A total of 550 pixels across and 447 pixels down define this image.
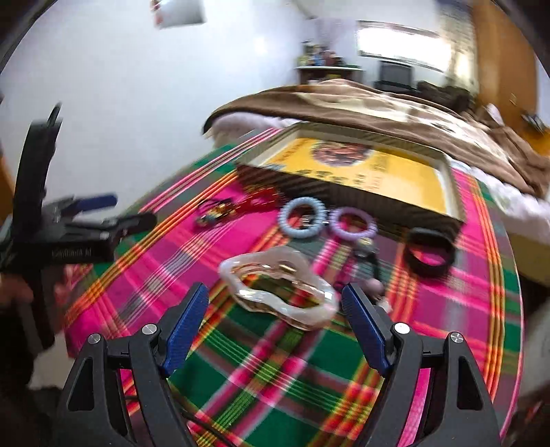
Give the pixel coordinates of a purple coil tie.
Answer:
(352, 222)

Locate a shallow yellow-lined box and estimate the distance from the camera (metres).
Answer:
(344, 192), 0.231 metres

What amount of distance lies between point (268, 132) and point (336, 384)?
0.518 metres

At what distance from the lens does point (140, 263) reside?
21.6 cm

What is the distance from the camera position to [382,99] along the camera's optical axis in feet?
2.980

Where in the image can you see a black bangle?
[430,253]

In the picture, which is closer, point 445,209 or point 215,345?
point 215,345

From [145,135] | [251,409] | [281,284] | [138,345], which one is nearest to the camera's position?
[138,345]

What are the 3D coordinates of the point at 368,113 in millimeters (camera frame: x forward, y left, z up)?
(742, -408, 502)

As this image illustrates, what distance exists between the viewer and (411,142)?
322 mm

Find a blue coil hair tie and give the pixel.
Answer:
(302, 218)

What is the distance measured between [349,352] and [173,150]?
5.063ft

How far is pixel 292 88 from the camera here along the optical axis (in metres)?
0.935

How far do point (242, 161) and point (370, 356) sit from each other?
0.305m

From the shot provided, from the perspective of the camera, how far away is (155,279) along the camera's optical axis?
0.198m

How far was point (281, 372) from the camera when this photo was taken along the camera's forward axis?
0.416 feet

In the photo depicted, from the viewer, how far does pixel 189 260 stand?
214mm

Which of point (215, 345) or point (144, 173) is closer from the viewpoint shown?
point (215, 345)

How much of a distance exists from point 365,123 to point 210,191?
61.2cm

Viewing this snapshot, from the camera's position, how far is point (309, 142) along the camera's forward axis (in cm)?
41.0

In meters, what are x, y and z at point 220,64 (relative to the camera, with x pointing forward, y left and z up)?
(1.263, 0.420, 1.331)
